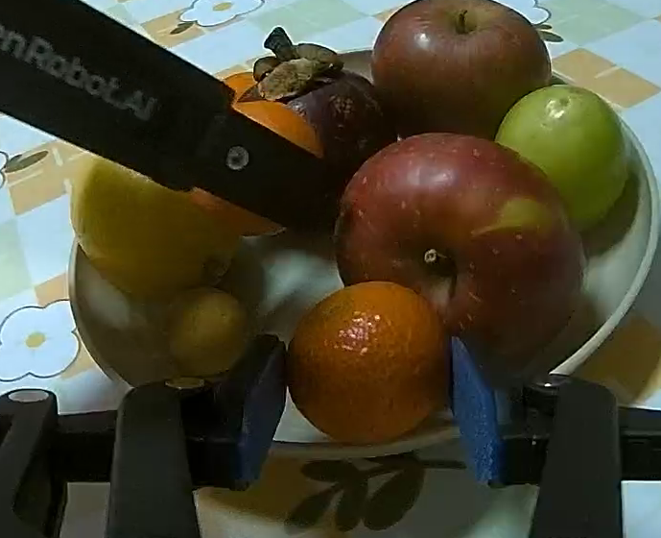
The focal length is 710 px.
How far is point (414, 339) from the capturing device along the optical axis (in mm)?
132

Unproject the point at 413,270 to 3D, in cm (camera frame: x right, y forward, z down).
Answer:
(2.0, 17.4, 0.0)

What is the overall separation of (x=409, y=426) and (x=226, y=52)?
0.948 feet

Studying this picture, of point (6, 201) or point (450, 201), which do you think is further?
point (6, 201)

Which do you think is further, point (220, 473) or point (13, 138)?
point (13, 138)

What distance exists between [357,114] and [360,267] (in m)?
0.06

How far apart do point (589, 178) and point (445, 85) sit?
0.06 metres

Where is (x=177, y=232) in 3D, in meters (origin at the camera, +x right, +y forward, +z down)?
(-0.044, 0.205, -0.010)

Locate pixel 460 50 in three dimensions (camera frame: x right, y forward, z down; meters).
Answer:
(0.042, 0.223, -0.071)

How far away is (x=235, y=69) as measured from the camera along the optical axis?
14.04 inches

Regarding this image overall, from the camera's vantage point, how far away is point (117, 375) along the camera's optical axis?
0.19 metres

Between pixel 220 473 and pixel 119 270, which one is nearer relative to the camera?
pixel 220 473

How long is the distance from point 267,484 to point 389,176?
8.7cm

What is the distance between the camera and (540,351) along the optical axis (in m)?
0.17

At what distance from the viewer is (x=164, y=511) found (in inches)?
2.71

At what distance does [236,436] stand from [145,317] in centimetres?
13.4

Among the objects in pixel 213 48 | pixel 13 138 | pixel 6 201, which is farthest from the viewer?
pixel 213 48

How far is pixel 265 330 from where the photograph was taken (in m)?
0.22

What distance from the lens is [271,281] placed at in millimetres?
233

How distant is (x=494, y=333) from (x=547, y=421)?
0.07 metres

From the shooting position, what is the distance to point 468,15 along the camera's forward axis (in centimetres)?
23.3

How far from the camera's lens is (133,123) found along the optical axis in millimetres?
106

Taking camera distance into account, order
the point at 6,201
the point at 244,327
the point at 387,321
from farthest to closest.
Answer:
the point at 6,201
the point at 244,327
the point at 387,321
